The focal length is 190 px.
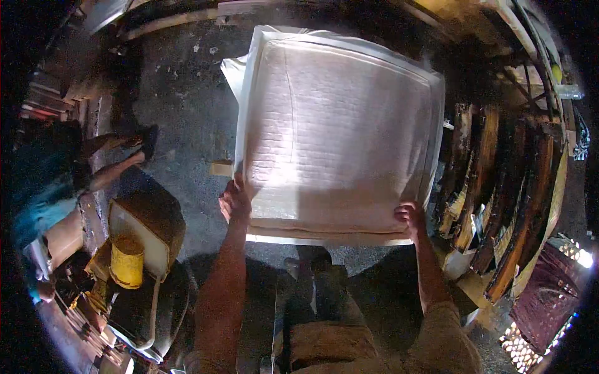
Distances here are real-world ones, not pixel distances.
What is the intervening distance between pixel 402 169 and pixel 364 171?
0.403 feet

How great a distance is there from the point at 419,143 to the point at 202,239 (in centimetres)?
130.3

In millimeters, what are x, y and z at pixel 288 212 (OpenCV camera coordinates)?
(-48, 64, 531)

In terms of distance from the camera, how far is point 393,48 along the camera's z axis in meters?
0.376

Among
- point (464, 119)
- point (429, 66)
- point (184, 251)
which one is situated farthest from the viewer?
point (184, 251)

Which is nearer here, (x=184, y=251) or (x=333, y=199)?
(x=333, y=199)

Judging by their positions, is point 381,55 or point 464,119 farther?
point 464,119

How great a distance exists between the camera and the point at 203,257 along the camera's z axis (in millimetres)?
1165

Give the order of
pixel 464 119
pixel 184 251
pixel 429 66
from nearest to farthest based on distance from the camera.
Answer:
pixel 429 66
pixel 464 119
pixel 184 251

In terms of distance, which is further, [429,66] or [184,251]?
[184,251]

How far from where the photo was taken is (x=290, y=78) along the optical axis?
424 millimetres

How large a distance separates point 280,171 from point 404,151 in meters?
0.362

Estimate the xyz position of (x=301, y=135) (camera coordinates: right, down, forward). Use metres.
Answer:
(-0.012, -0.135, 0.475)

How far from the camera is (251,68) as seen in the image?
1.205 ft

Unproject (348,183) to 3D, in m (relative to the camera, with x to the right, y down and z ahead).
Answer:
(0.117, -0.014, 0.525)

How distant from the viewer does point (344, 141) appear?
492mm

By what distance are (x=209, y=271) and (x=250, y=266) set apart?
1.135 ft

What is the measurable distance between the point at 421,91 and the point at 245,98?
0.500 meters

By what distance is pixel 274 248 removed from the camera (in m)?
1.181

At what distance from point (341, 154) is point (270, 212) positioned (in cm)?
25.0

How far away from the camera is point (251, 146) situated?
0.465 meters

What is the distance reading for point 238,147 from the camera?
1.385ft

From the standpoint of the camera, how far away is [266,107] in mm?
439
